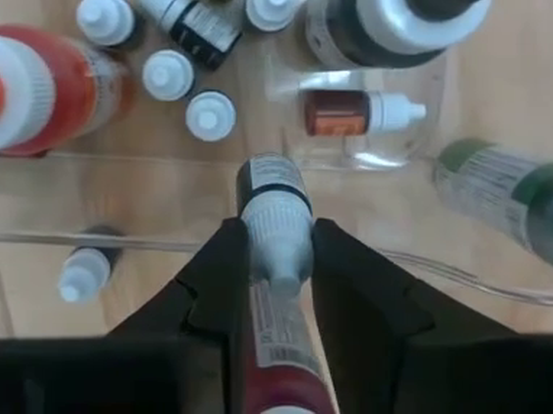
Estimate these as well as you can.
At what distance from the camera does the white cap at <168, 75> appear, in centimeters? Around 15.9 cm.
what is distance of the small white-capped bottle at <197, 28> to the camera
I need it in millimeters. Estimated at 173 mm.
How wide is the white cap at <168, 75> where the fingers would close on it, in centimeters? The white cap at <168, 75>: about 1.7 cm.
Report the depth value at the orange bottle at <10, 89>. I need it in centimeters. 10.3 cm or so.
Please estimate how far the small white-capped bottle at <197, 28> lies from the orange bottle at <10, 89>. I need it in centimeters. Around 8.5 cm, point to point.
